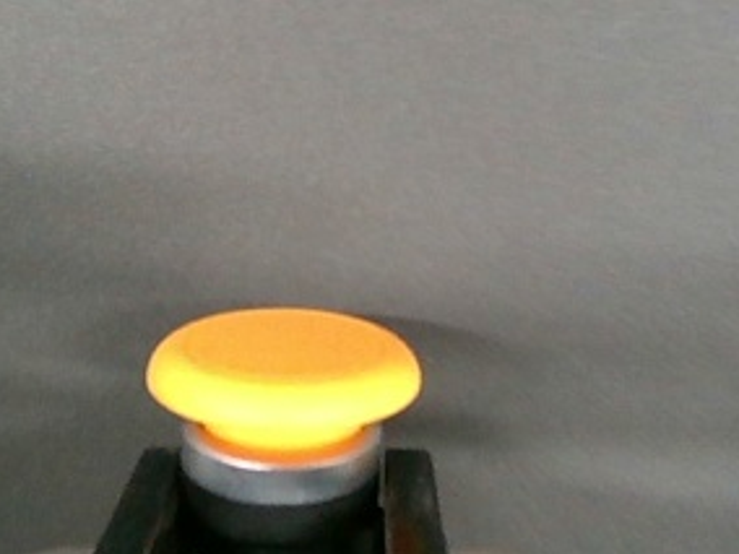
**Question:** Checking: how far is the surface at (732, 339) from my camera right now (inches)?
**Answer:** 7.2

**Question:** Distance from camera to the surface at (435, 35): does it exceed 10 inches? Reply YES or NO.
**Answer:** NO

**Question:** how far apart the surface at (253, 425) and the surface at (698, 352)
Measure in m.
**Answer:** 0.087

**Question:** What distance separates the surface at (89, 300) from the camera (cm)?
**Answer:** 18.3

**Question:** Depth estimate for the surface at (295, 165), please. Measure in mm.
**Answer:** 177

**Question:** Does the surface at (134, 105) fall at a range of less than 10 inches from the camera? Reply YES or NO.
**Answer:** YES

